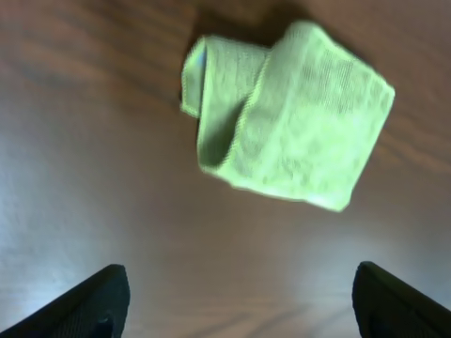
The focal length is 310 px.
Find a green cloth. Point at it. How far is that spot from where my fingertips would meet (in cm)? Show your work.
Where the fingertips would meet: pixel (232, 277), depth ~ 9.5 cm
Green cloth: pixel (290, 101), depth ~ 20.3 cm
Forward = object depth - fingertip depth = 20.3 - 9.5 = 10.8 cm
Right of the fingertips ~ 3.8 cm
Down from the fingertips ~ -7.9 cm
Straight-line distance = sqrt(forward**2 + right**2 + down**2) = sqrt(10.8**2 + 3.8**2 + (-7.9)**2) = 13.9 cm
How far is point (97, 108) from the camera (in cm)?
19.1
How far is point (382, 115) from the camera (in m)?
0.259
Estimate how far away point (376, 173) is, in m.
0.340
